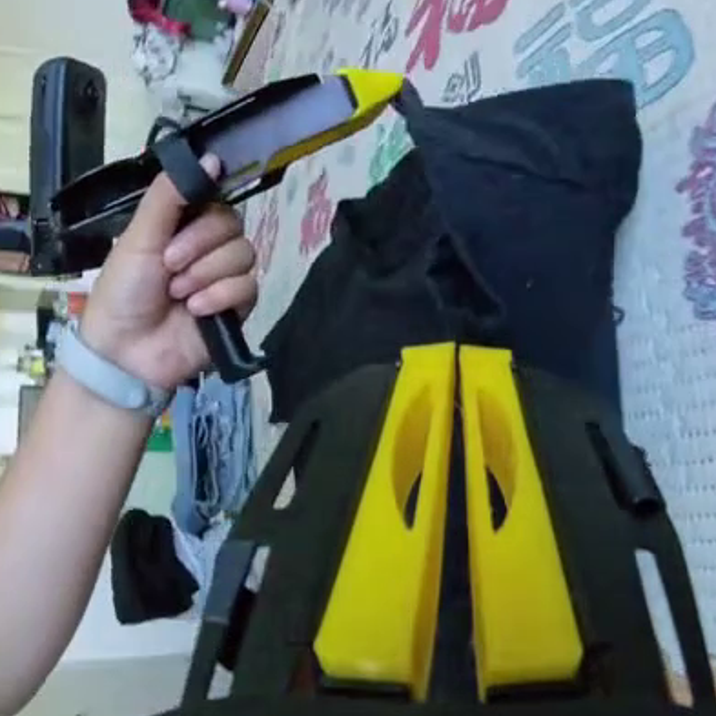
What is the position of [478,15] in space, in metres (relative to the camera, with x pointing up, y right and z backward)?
(0.326, 0.102, -0.415)

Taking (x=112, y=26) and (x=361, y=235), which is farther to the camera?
(x=112, y=26)

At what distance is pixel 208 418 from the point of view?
96.5 centimetres

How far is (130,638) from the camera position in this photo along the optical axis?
9.338 feet

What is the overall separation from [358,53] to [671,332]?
2.160ft

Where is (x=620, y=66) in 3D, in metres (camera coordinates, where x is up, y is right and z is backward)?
(0.191, 0.162, -0.270)

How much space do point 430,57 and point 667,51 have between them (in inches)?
11.92

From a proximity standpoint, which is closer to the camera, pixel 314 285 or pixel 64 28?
pixel 314 285

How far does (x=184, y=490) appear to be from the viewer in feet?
3.040

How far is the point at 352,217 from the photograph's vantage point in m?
0.571

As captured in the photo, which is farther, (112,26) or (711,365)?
(112,26)

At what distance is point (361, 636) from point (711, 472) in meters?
0.222

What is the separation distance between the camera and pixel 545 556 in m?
0.067

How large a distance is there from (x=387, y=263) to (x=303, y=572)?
1.460 feet

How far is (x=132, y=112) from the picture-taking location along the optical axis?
254.4cm

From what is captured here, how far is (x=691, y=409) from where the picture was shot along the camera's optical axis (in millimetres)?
219

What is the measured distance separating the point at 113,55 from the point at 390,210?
9.404 feet

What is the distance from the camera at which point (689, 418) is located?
0.219 m

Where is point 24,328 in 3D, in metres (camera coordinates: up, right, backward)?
(0.172, -2.006, -2.771)

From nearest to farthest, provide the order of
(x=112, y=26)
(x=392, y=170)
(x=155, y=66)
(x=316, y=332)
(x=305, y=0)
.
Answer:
(x=392, y=170)
(x=316, y=332)
(x=305, y=0)
(x=155, y=66)
(x=112, y=26)

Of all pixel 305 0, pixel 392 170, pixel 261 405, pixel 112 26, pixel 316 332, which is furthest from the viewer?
pixel 112 26

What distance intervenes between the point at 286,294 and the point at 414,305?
0.446 meters

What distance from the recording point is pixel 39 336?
270.1 centimetres
